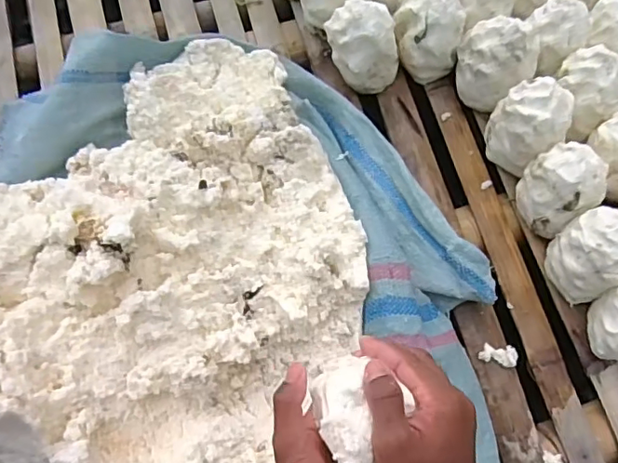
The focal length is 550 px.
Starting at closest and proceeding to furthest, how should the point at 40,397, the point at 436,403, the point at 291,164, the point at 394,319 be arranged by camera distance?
the point at 436,403 → the point at 40,397 → the point at 394,319 → the point at 291,164

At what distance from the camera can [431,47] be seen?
0.680m

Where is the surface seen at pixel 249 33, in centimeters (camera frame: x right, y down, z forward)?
(-8.0, -27.0, 77.3)

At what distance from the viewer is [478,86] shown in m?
0.671

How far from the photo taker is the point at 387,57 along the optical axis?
26.54 inches

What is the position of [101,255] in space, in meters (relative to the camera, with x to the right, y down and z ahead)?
(-0.205, 0.025, 0.555)

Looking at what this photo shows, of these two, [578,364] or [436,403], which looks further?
[578,364]

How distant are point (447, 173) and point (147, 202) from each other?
1.197 ft

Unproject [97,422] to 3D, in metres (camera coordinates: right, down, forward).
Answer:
(-0.205, 0.186, 0.532)

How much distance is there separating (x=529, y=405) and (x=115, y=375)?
445 millimetres

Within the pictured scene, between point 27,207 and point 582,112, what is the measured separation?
2.054 ft

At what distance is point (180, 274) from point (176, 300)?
35mm

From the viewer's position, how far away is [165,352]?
1.875ft

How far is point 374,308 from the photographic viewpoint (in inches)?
22.34

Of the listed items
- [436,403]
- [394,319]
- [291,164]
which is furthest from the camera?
[291,164]

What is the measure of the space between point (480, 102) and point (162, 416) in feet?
1.737

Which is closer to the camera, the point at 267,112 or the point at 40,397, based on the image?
the point at 40,397

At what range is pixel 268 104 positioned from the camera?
67.5cm

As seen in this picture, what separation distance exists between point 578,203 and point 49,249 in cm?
56.5

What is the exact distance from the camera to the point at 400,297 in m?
0.563

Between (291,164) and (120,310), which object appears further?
(291,164)

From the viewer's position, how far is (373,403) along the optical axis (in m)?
0.358

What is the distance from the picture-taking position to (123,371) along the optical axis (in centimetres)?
56.3
